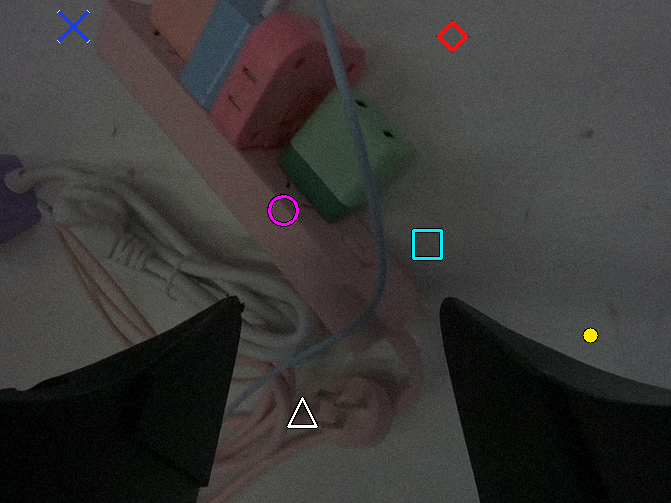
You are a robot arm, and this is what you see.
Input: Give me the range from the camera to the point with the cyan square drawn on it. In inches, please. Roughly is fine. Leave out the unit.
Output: 8
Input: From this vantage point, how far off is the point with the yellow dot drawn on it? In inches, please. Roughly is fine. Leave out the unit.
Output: 8
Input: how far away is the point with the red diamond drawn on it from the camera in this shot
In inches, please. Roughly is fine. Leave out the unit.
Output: 7
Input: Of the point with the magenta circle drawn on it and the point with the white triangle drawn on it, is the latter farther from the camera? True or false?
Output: true
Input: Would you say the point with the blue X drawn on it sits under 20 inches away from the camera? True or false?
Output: true
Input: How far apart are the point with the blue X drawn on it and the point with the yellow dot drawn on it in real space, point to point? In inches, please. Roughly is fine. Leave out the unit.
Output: 13
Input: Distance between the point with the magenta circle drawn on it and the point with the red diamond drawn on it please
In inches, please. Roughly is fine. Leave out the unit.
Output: 4
